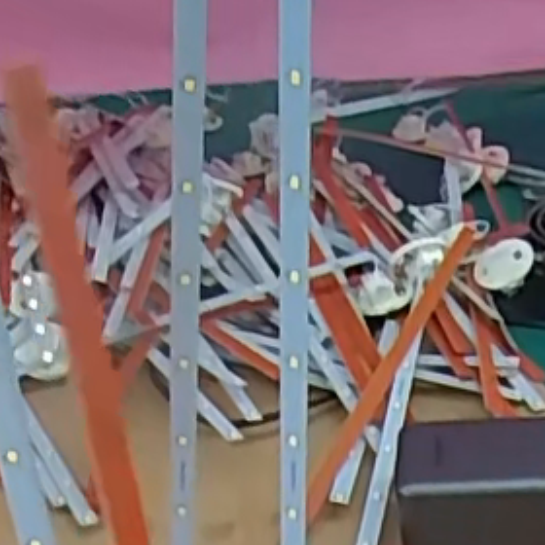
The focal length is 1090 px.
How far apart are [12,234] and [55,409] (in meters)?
0.159

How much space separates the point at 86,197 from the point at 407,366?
322mm

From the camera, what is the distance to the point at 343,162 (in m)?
0.900

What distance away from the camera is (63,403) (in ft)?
2.192

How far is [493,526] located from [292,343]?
0.178 meters

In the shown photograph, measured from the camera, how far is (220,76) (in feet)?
3.838

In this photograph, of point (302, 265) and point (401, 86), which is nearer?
point (302, 265)

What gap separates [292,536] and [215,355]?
0.228m

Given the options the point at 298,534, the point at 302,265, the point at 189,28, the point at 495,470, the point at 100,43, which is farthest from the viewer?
the point at 100,43

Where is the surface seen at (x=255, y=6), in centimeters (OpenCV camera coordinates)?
(-1.7, -26.3, 110.1)

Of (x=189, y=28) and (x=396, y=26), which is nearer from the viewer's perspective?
(x=189, y=28)

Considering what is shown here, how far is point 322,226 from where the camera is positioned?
785mm

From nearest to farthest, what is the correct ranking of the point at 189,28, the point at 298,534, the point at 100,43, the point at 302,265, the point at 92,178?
the point at 189,28
the point at 302,265
the point at 298,534
the point at 92,178
the point at 100,43

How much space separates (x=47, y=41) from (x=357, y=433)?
77.5cm

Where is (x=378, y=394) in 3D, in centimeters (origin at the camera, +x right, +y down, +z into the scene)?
(5.9, 6.8, 60.3)

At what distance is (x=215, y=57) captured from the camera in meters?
1.149

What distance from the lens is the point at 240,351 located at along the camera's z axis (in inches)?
26.03

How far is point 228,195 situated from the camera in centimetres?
79.4

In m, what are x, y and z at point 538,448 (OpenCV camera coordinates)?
(0.122, 0.081, 0.499)

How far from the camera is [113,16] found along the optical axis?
1.167 metres

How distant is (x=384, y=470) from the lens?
549 mm

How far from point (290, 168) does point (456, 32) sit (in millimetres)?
876
